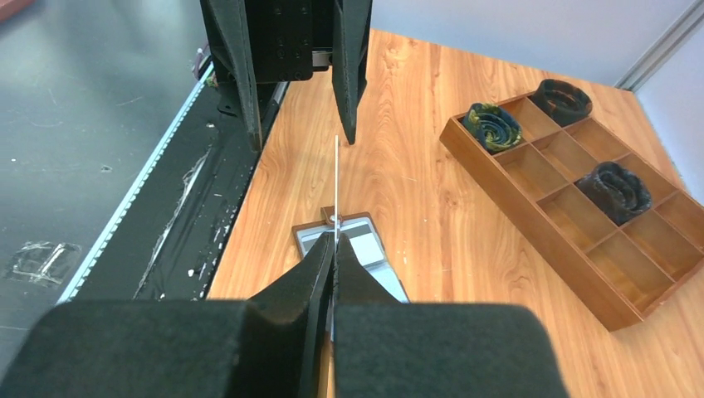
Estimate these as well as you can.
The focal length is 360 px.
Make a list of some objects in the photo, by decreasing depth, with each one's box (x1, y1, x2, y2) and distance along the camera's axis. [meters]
rolled dark necktie: [530, 79, 593, 127]; 0.609 m
rolled dark necktie: [462, 103, 521, 154]; 0.547 m
rolled dark necktie: [576, 162, 652, 226]; 0.480 m
wooden compartment tray: [440, 93, 704, 331]; 0.477 m

